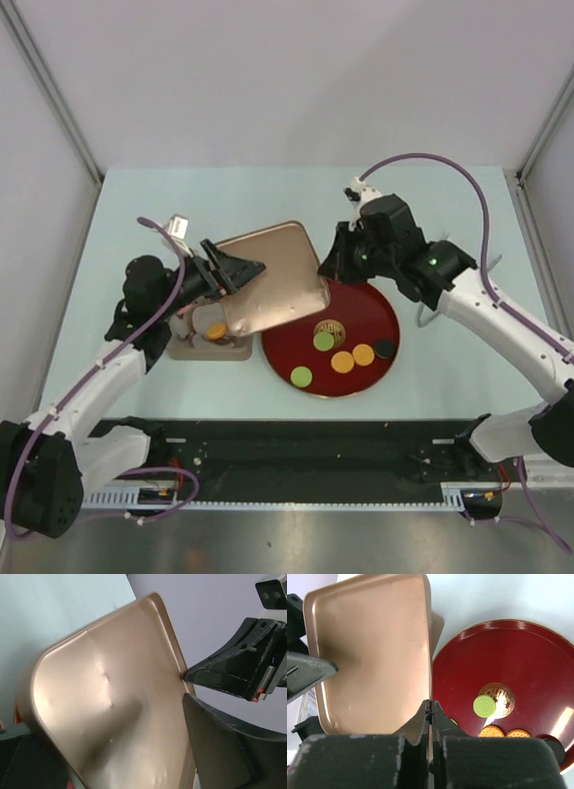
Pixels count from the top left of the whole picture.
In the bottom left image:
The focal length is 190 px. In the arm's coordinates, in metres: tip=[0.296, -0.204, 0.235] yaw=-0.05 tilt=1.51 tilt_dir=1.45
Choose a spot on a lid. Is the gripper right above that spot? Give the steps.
Lid: at (110, 693)
Where the gripper would land: (133, 698)
Gap right in the picture ≈ -0.028 m
Gap up in the picture ≈ -0.009 m, ignoring height (the point only appears above the landing spot because of the viewpoint)
Picture right, in the arm's axes = (cos(yaw), sin(yaw)) = (cos(-0.05), sin(-0.05)) = (0.999, -0.050)
Picture up, in the arm's axes = (-sin(yaw), cos(yaw)) = (0.050, 0.999)
Move = gap right × picture right + gap up × picture up = -0.028 × (0.999, -0.050) + (-0.009) × (0.050, 0.999) = (-0.028, -0.008) m
Target = tip + move = (0.296, -0.204) + (-0.028, -0.008) = (0.268, -0.212) m
Distance to move = √((-0.028)² + (-0.008)²) = 0.029 m
Lined up (within 0.02 m)? 0.029 ≥ 0.02, so no
